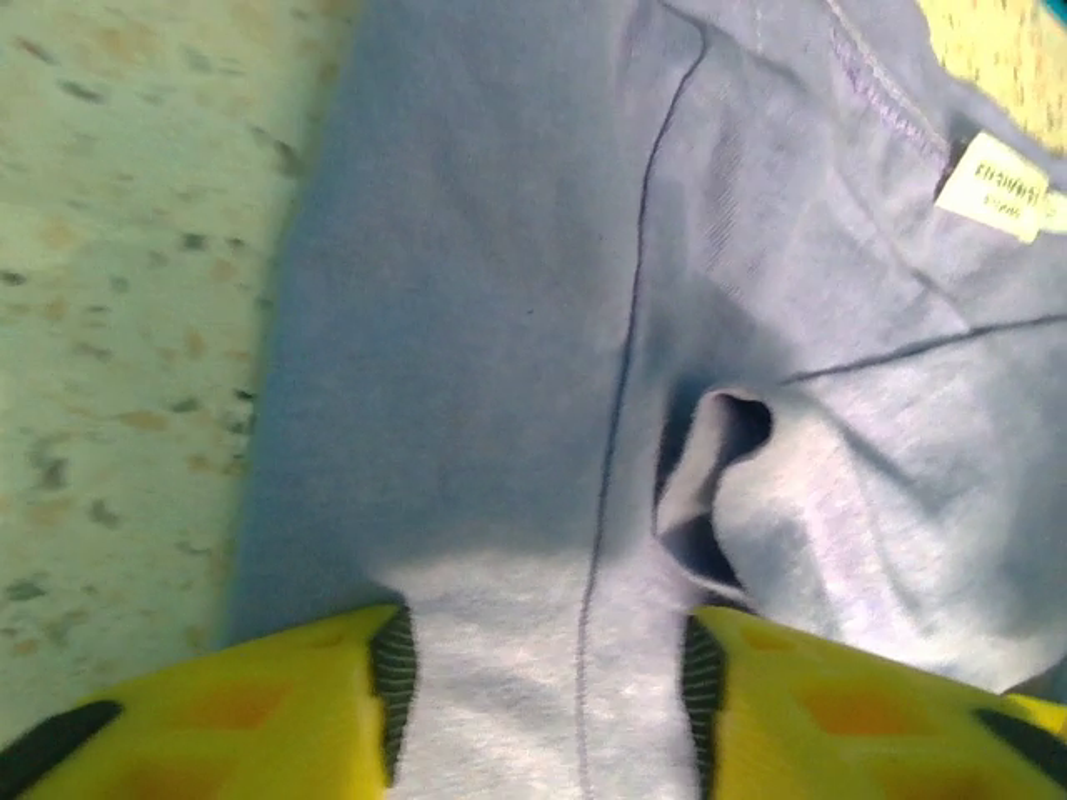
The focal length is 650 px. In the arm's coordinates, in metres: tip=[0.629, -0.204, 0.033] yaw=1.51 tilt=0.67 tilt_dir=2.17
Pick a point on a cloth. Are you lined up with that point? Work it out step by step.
Cloth: pixel (484, 334)
Where the gripper would land, going straight down: (512, 616)
Error right in the image ≈ -0.005 m
Error up in the image ≈ 0.044 m
Image right, in the arm's axes = (cos(yaw), sin(yaw)) = (cos(1.51), sin(1.51)) = (0.061, 0.998)
Image up, in the arm's axes = (-sin(yaw), cos(yaw)) = (-0.998, 0.061)
Move = error right × image right + error up × image up = -0.005 × (0.061, 0.998) + 0.044 × (-0.998, 0.061) = (-0.044, -0.002) m
Goal = tip + move = (0.629, -0.204) + (-0.044, -0.002) = (0.585, -0.206) m
Length of the move = √((-0.044)² + (-0.002)²) = 0.044 m
Lined up (within 0.02 m)? 0.044 ≥ 0.02, so no
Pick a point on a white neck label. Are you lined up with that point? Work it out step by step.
White neck label: pixel (997, 184)
Where the gripper would land, going straight down: (512, 616)
Error right in the image ≈ 0.130 m
Error up in the image ≈ 0.081 m
Image right, in the arm's axes = (cos(yaw), sin(yaw)) = (cos(1.51), sin(1.51)) = (0.061, 0.998)
Image up, in the arm's axes = (-sin(yaw), cos(yaw)) = (-0.998, 0.061)
Move = error right × image right + error up × image up = 0.130 × (0.061, 0.998) + 0.081 × (-0.998, 0.061) = (-0.073, 0.135) m
Goal = tip + move = (0.629, -0.204) + (-0.073, 0.135) = (0.556, -0.069) m
Length of the move = √((-0.073)² + 0.135²) = 0.153 m
Lined up (within 0.02 m)? 0.153 ≥ 0.02, so no
